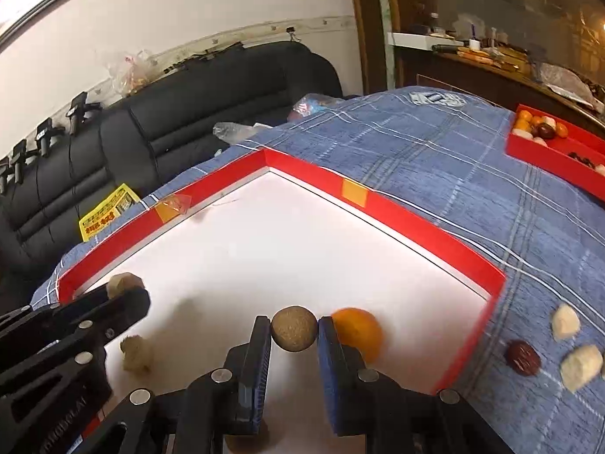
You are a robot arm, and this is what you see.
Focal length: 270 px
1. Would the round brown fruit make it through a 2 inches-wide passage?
yep
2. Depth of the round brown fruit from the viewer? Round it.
Depth: 4 inches.
